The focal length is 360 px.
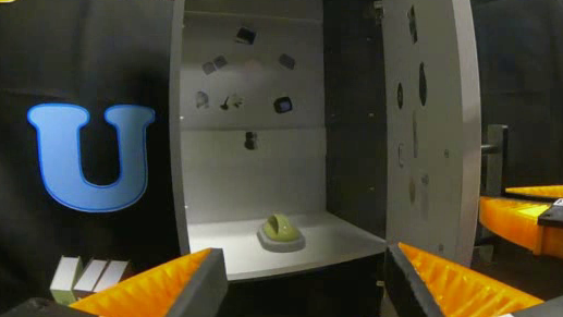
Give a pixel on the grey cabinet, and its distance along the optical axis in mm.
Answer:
[204, 13], 740 mm

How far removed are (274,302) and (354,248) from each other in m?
0.263

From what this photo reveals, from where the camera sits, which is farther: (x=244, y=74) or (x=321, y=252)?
(x=244, y=74)

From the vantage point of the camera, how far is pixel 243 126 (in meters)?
0.802

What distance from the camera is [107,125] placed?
32.15 inches

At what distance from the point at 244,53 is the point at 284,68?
4.17 inches

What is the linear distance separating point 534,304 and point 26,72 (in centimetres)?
98.3

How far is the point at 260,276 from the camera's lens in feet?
1.782

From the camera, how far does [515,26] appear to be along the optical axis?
101.8cm

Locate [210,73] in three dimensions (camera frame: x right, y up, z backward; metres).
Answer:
(-0.165, 0.216, -0.766)

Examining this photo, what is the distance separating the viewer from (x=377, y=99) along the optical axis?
628 millimetres

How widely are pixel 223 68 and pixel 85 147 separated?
0.426 m

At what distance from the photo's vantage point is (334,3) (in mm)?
744

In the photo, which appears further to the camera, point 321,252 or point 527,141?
point 527,141

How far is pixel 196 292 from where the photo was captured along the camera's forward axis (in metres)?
0.126

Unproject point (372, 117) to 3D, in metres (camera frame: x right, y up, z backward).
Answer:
(0.176, 0.087, -0.649)

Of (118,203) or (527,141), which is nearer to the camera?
(118,203)

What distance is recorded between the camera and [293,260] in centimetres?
58.1
